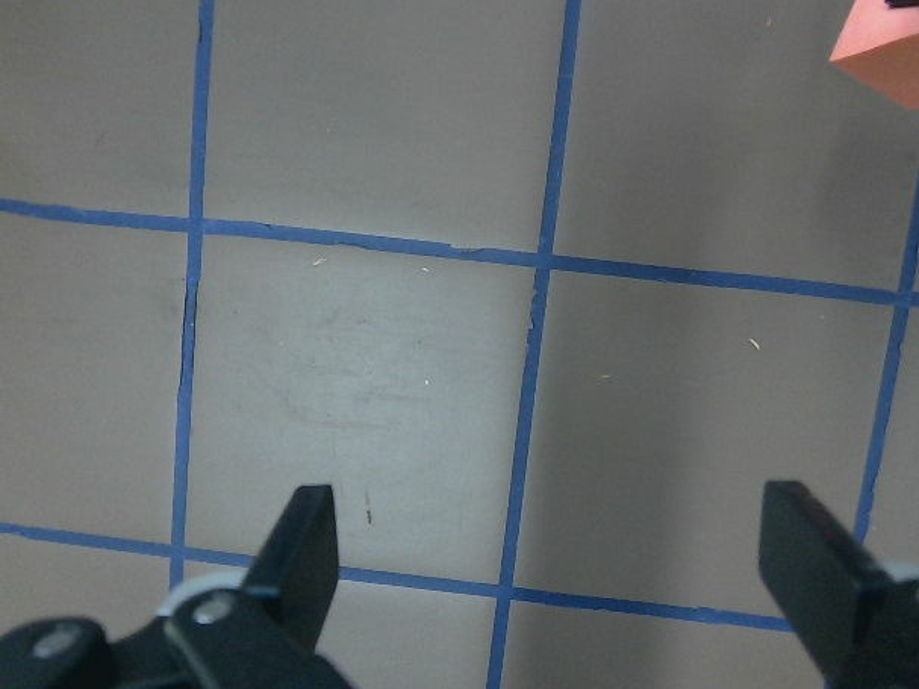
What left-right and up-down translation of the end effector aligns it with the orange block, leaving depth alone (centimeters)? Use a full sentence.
You point straight at the orange block after moving 16.2 centimeters to the right and 12.3 centimeters up.
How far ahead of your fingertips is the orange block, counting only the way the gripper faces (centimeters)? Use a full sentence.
The approach-axis offset between the TCP and the orange block is 17.9 centimeters.
